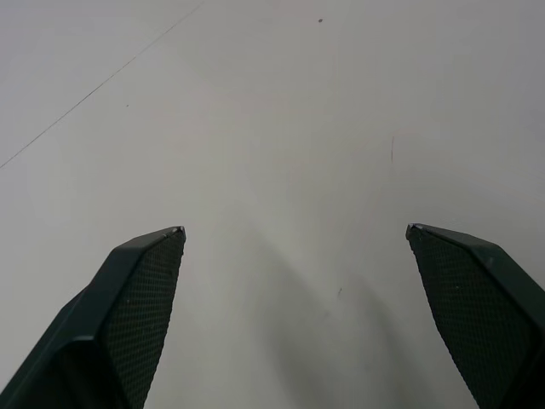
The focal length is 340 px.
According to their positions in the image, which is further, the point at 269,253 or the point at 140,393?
the point at 269,253

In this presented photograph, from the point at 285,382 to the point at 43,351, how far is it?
0.336 ft

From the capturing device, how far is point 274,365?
5.47 inches

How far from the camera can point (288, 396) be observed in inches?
5.19

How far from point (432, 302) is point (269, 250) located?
0.088m

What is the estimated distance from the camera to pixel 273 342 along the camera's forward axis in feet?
0.471

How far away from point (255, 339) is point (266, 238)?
0.048 meters

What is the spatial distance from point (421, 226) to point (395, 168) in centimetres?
6.7

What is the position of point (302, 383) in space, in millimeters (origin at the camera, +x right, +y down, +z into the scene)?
(12, 71, 132)

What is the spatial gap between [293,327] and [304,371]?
0.058 ft

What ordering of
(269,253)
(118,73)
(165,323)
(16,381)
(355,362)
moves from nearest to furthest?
(16,381) → (165,323) → (355,362) → (269,253) → (118,73)

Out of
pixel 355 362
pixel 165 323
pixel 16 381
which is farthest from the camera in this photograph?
pixel 355 362

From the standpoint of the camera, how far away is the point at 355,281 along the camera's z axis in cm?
14.2

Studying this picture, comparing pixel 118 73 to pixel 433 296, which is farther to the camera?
pixel 118 73

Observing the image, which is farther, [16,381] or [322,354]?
[322,354]

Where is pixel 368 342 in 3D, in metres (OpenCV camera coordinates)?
(0.037, 0.052, 0.128)

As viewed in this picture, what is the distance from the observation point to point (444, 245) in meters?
0.081

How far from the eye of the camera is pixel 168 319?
0.287ft

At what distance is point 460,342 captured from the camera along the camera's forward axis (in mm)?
75

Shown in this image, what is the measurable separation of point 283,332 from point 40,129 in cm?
27.9

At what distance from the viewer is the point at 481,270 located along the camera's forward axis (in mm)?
67

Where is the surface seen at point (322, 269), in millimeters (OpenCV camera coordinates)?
(22, 29, 151)

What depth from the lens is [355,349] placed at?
0.129 m
